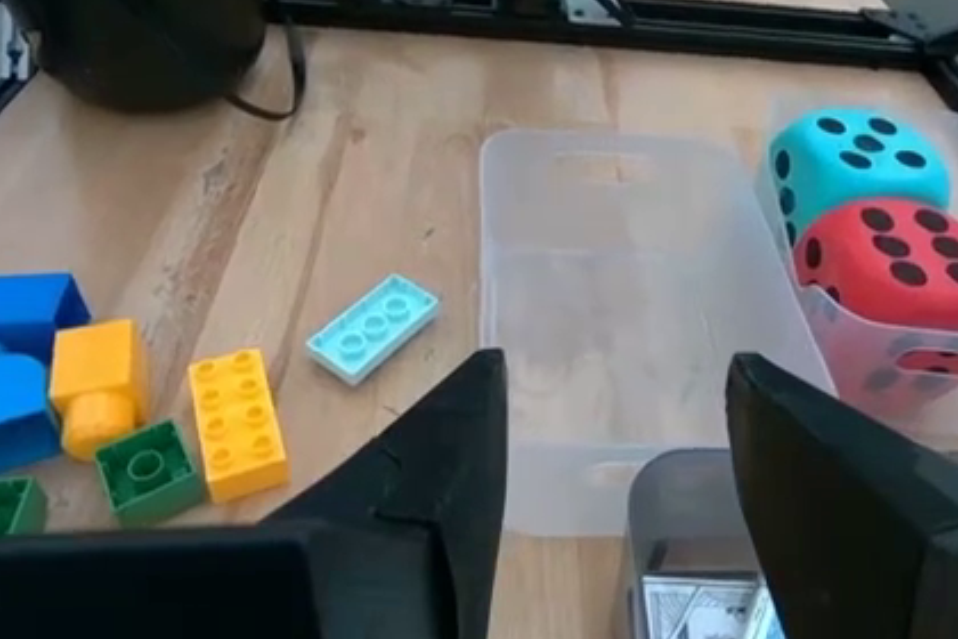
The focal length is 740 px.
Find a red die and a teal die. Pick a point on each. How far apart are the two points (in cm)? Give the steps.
Red die: at (895, 259), depth: about 34.2 cm
Teal die: at (845, 158), depth: about 40.0 cm
Offset in the image plane: about 5.5 cm
Depth offset = 40.0 - 34.2 = 5.8 cm
Straight-line distance = sqrt(offset in the image plane^2 + depth offset^2) = sqrt(5.5^2 + 5.8^2) = 8.0 cm
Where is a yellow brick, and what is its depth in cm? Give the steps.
Position in the image: (240, 437)
Edges: (200, 433), (275, 416)
Size in pixels = sqrt((275 - 200)^2 + (433 - 416)^2) = 77 px
Actual size: about 3.1 cm
Distance from the camera = focal length * actual size / size in pixels = 740 * 3.1 / 77 = 29.8 cm
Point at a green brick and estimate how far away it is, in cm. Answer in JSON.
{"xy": [153, 487], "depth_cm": 29.1}
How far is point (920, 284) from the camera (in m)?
0.330
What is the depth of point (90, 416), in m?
0.301
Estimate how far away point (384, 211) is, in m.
0.454
